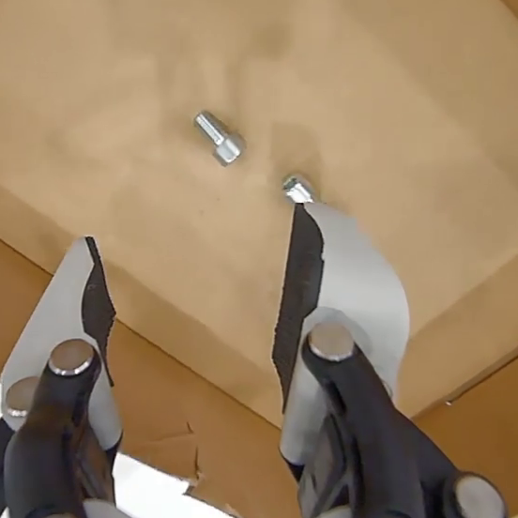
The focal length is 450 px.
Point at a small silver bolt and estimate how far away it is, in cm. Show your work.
Position in the image: (228, 144)
Edges: (196, 115), (237, 157)
Size in pixels = √((237 − 196)² + (157 − 115)²) = 59 px
True size ≈ 2.2 cm
Depth = focal length × true size / size in pixels = 450 × 2.2 / 59 = 16.8 cm
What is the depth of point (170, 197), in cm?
19.1
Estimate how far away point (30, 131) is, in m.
0.18
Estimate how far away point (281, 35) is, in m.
0.16
